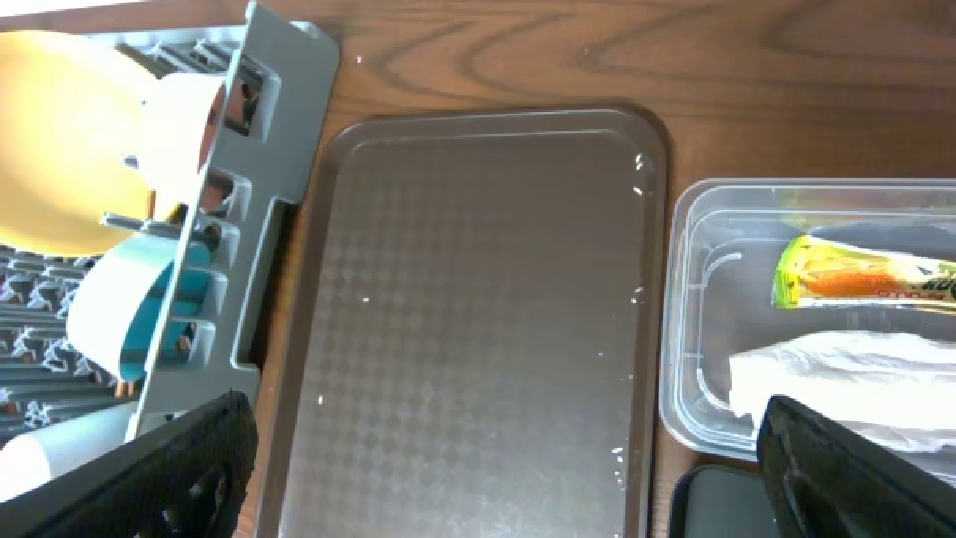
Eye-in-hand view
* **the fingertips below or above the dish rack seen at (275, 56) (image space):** below
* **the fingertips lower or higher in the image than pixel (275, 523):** higher
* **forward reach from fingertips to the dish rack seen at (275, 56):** 37.9 centimetres
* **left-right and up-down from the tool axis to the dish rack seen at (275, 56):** 19.0 centimetres to the left / 4.4 centimetres up
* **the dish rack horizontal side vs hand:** left
